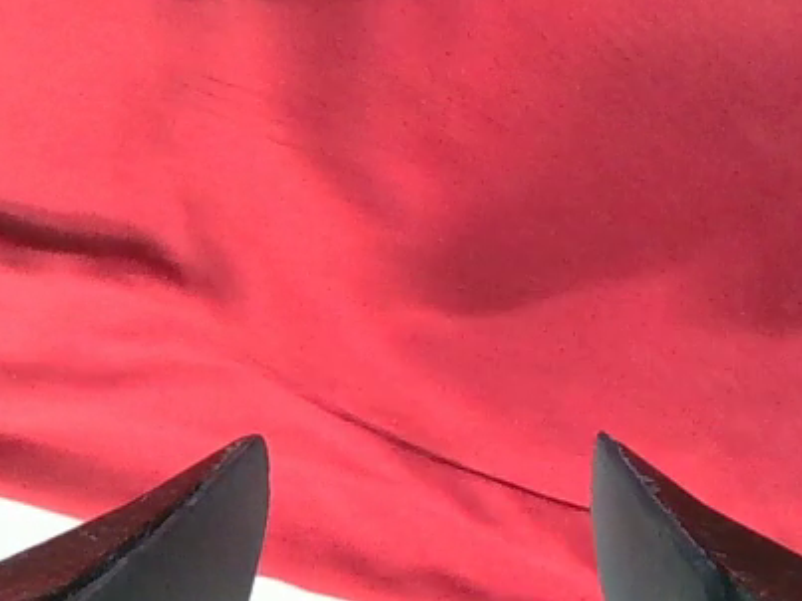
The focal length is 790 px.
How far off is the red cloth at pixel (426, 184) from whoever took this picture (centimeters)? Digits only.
17.6
